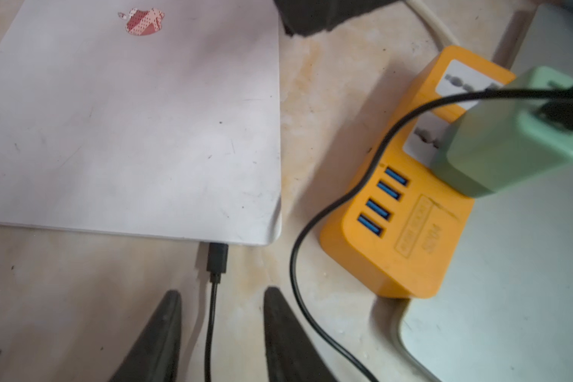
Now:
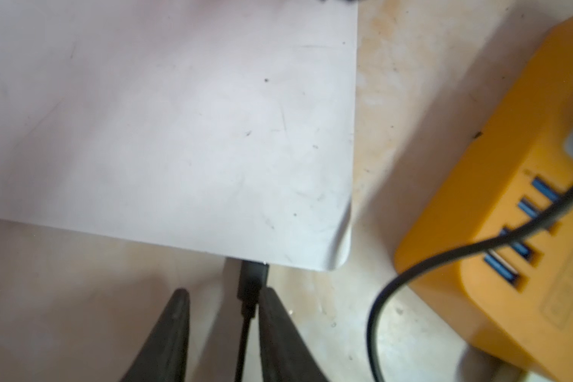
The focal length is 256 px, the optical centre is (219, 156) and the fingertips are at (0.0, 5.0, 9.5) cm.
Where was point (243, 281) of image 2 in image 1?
[210, 257]
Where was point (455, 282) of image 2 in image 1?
[341, 236]
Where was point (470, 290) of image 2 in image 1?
[349, 238]
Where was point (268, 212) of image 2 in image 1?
[224, 207]
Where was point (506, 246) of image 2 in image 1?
[373, 212]
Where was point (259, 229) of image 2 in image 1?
[219, 218]
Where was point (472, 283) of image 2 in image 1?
[350, 234]
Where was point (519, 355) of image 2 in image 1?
[393, 284]
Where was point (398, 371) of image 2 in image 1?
[327, 318]
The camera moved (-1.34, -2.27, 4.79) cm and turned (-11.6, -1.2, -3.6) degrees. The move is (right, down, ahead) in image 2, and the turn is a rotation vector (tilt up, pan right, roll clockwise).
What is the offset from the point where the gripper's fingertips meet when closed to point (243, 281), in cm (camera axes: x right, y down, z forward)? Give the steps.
In image 1: (210, 257)
Lens distortion: small
Without the rotation = (210, 257) rotated by (11.6, 1.2, 3.6) degrees = (211, 200)
Shift in y = 200 - 281 = -81 px
Pixels from centre = 200 - 156 = 44 px
Depth = (focal length * move down - pixels from centre * move ahead) / shift = (256 * (-2.27) - 44 * 4.79) / (-81) = (-581.12 - 210.76) / (-81) = -791.88 / (-81) = 9.8 cm
Right of the camera ≈ 0.9 cm
Down from the camera ≈ 4.5 cm
Offset = (right, down, depth) - fingertips = (0.9, 4.5, 9.8) - (0.0, 5.0, 9.5) = (0.9, -0.5, 0.3) cm
Is that point where the fingertips would close? yes
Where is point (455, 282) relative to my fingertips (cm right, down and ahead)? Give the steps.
In image 1: (341, 236)
Lens distortion: small
Without the rotation = (341, 236) rotated by (11.6, 1.2, 3.6) degrees = (339, 190)
Shift in x = 339 - 455 = -116 px
Pixels from centre = 339 - 219 = 120 px
Depth = (focal length * move right - pixels from centre * move ahead) / shift = (256 * (-1.34) - 120 * 4.79) / (-116) = (-343.04 - 574.8) / (-116) = -917.84 / (-116) = 7.9 cm
Right of the camera ≈ 7.3 cm
Down from the camera ≈ 3.7 cm
Offset = (right, down, depth) - fingertips = (7.3, 3.7, 7.9) - (0.0, 5.0, 9.5) = (7.3, -1.3, -1.6) cm
Is that point where the fingertips would close? no
